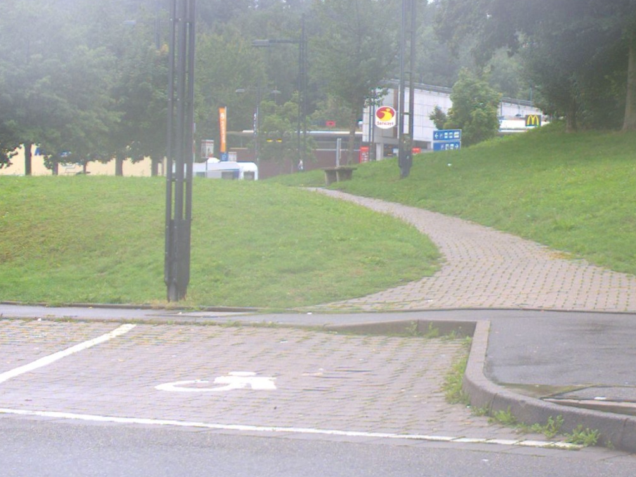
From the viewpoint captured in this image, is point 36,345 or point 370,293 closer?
point 36,345

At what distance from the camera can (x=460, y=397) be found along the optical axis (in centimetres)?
1453

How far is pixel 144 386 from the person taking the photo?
630 inches

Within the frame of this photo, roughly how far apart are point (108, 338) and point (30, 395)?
434 cm

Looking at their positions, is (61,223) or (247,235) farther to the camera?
(61,223)

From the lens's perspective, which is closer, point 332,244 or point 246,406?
point 246,406

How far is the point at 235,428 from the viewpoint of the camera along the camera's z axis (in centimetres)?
1353

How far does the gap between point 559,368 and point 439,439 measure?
268 centimetres

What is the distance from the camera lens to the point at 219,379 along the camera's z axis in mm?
16319

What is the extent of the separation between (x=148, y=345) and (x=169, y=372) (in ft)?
6.78

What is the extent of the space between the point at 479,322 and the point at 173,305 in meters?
4.96

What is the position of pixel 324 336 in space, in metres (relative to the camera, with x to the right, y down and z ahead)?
(0.06, 0.87, 19.25)

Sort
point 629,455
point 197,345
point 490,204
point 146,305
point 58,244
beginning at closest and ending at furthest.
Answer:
point 629,455 → point 197,345 → point 146,305 → point 58,244 → point 490,204

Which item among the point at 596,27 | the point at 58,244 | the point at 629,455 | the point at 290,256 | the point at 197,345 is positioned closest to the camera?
the point at 629,455

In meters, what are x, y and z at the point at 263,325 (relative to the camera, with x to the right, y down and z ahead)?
(-0.51, 0.80, 20.20)

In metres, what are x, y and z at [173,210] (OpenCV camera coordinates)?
(-1.90, -0.37, 28.67)

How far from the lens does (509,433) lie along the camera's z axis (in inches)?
500

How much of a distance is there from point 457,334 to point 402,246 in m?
7.50

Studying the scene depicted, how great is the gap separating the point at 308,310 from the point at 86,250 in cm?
622

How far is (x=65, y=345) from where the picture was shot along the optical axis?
63.5 ft

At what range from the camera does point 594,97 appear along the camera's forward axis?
5350cm

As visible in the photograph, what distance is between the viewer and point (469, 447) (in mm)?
12244

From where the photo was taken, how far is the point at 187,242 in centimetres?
2323
